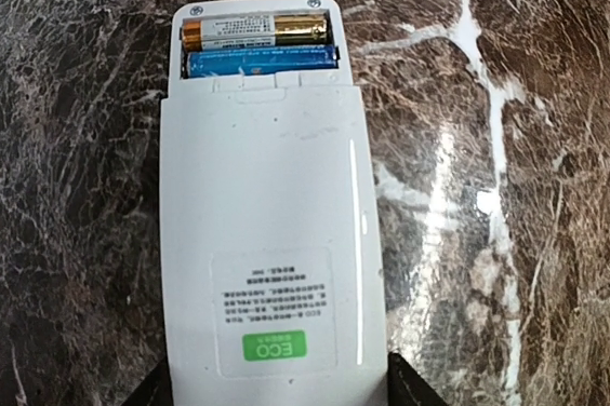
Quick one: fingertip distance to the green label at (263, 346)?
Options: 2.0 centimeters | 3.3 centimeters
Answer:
2.0 centimeters
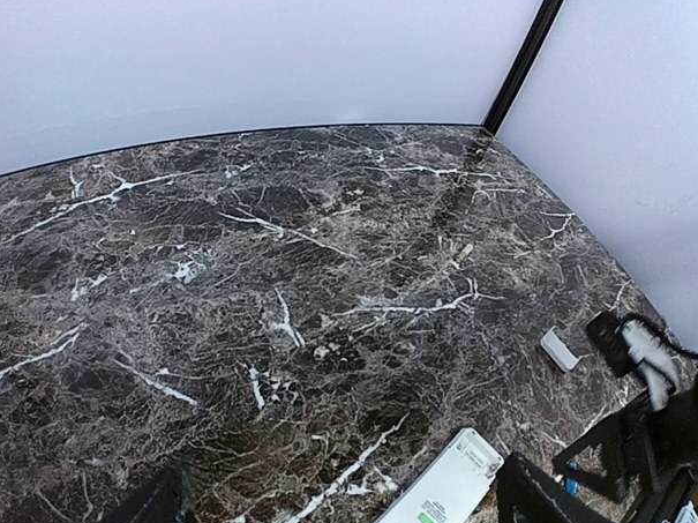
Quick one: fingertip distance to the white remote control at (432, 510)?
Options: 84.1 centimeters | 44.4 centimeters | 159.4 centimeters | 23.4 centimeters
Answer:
23.4 centimeters
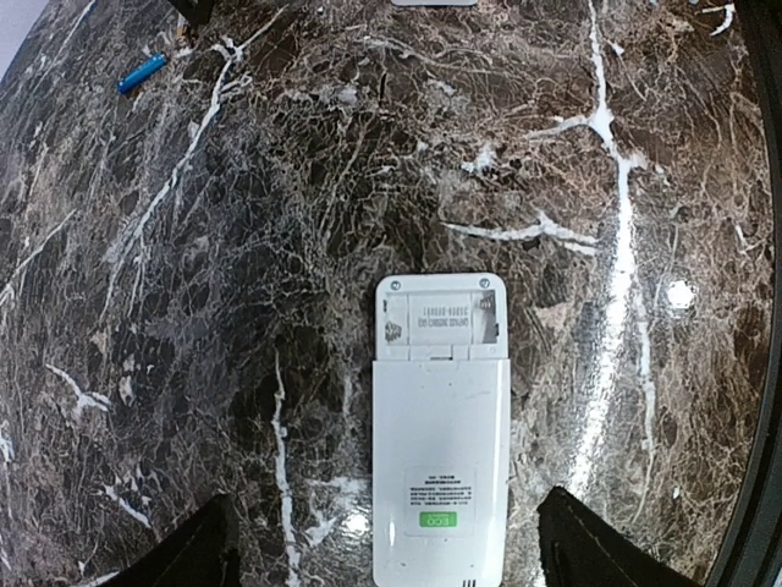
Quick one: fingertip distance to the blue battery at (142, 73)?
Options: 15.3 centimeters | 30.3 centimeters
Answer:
30.3 centimeters
